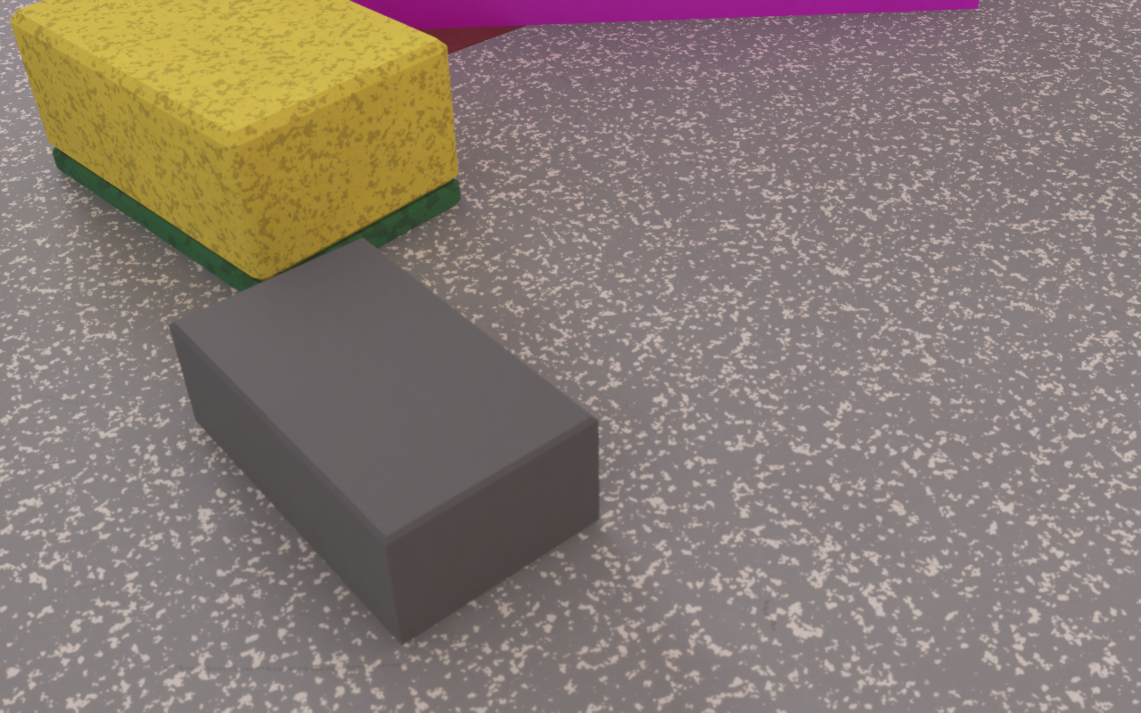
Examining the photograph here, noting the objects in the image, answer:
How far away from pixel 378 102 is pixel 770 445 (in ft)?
0.35

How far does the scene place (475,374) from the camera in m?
0.21

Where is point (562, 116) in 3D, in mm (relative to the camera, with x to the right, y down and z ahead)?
(-2, -61, 321)

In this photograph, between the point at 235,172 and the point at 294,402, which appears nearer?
the point at 294,402

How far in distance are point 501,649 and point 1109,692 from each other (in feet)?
0.29

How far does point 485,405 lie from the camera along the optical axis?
0.20 metres

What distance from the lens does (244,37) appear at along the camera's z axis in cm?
26.7

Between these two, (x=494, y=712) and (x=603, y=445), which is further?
(x=603, y=445)

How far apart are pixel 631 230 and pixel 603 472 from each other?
0.249ft

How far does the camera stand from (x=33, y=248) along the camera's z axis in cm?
28.0

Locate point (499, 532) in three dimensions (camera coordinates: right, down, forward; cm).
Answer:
(-1.1, 2.7, 19.6)

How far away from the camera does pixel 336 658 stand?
0.19 metres

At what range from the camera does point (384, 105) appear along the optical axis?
0.26 meters

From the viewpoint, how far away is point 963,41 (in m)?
0.35

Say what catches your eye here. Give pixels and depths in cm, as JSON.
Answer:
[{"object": "box", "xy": [390, 432], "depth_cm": 19.6}]

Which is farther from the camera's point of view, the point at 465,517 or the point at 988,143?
the point at 988,143

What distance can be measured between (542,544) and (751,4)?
21.0cm

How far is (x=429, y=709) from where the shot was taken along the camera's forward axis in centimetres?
18.5
